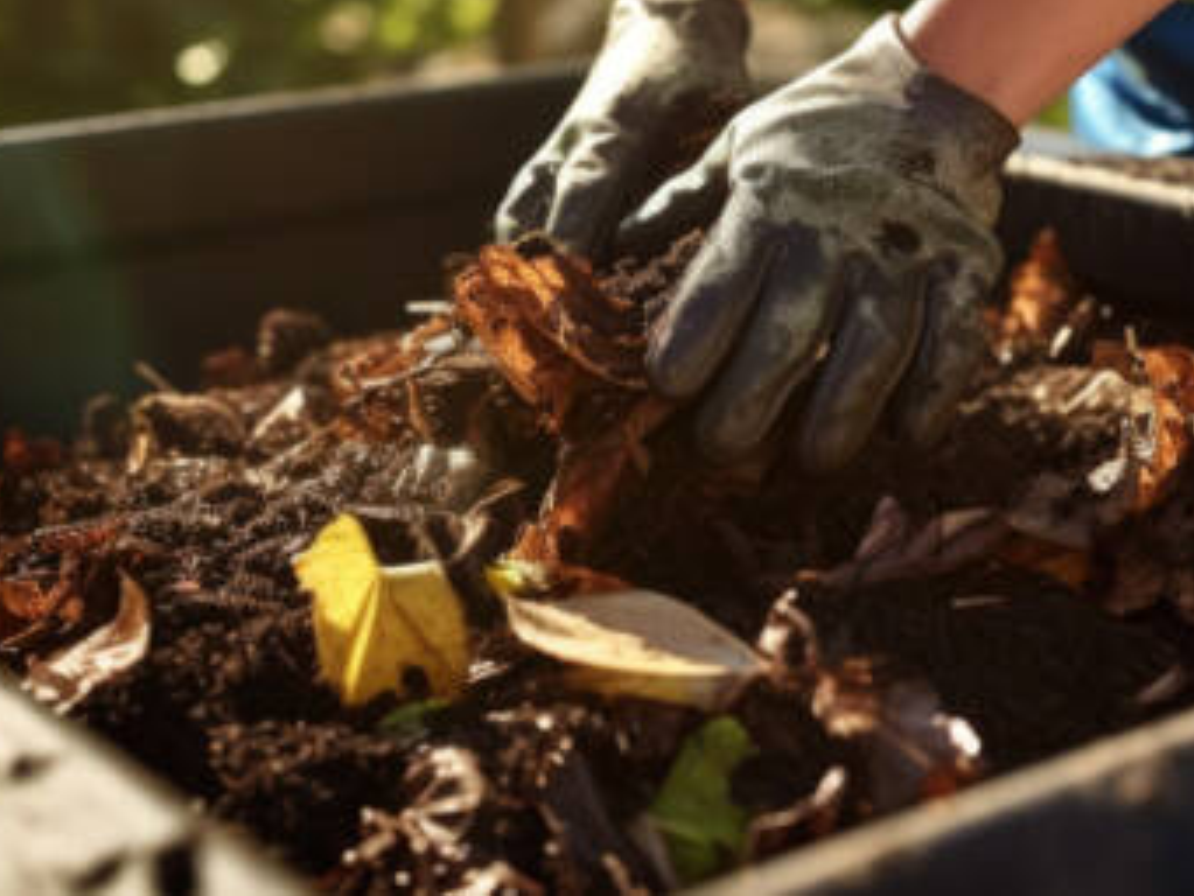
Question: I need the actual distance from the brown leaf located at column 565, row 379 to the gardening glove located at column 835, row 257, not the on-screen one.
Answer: 121 mm

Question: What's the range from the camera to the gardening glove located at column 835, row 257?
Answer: 1030 mm

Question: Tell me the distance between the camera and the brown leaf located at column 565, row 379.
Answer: 1033 mm

